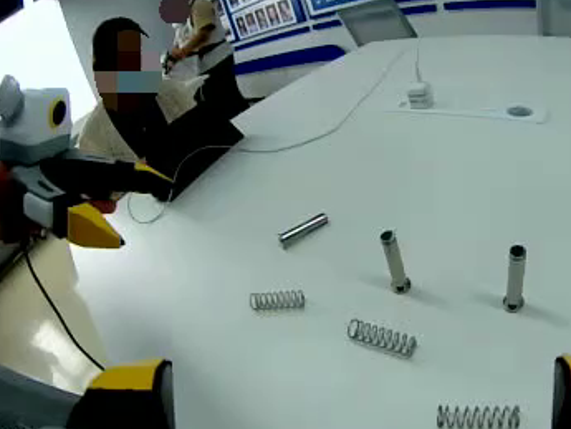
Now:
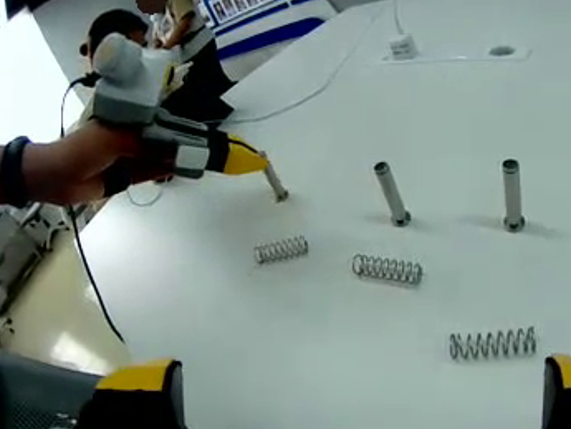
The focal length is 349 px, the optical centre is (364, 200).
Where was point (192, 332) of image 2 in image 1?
[184, 365]
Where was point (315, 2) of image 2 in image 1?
[336, 30]
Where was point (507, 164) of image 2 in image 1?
[514, 251]
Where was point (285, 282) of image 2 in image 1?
[280, 333]
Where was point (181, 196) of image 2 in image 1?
[183, 220]
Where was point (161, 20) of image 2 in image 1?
[182, 28]
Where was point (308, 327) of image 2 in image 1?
[299, 383]
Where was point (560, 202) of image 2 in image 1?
[561, 284]
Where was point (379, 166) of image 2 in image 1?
[386, 235]
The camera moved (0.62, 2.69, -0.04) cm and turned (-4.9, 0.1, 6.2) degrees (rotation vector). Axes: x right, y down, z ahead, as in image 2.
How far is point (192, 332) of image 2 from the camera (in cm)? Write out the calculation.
Match in image 1: (184, 365)
Lens distortion: too large to triangulate
Depth ~ 27.4 cm
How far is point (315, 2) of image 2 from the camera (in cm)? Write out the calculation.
Match in image 1: (336, 30)
Lens distortion: too large to triangulate
Depth ~ 253.5 cm
